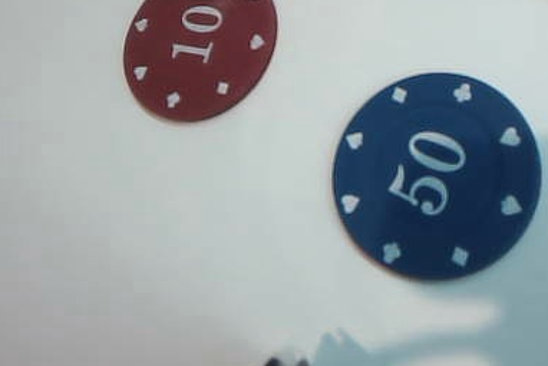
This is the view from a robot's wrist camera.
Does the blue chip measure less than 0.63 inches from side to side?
No.
